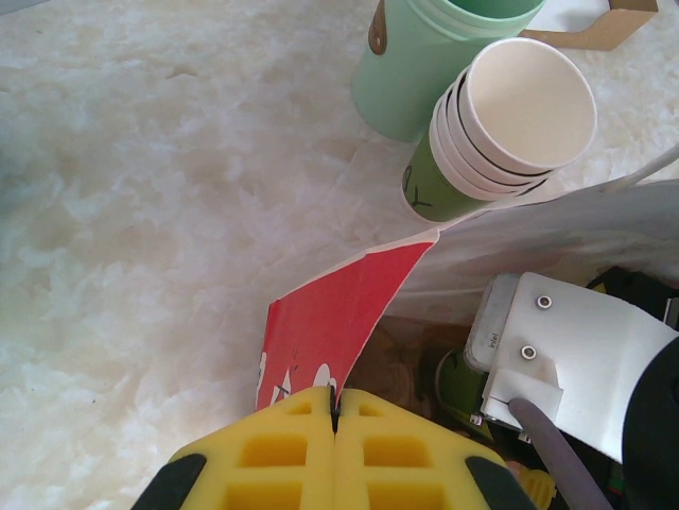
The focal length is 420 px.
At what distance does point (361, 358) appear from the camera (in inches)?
13.25

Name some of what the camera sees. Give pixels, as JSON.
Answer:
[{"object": "red paper bag", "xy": [340, 308]}]

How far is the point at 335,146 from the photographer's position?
0.395 metres

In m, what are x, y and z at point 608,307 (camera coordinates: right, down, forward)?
(0.097, 0.017, 0.146)

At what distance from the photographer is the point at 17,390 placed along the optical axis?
305mm

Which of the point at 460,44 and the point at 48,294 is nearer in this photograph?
the point at 460,44

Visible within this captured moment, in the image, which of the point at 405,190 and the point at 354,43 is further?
the point at 354,43

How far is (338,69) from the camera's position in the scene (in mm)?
414

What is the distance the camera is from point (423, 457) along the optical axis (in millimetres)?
69

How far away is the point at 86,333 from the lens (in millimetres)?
322

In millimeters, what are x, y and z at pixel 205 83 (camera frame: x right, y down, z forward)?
(-118, -162, 385)

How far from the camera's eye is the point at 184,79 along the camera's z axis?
38.2cm

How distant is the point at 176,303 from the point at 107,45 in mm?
246

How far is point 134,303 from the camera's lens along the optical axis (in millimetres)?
333

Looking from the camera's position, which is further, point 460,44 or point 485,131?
point 460,44

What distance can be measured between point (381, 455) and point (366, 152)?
355mm

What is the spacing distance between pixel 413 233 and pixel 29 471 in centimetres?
35.3

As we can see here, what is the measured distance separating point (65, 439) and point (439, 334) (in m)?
0.298
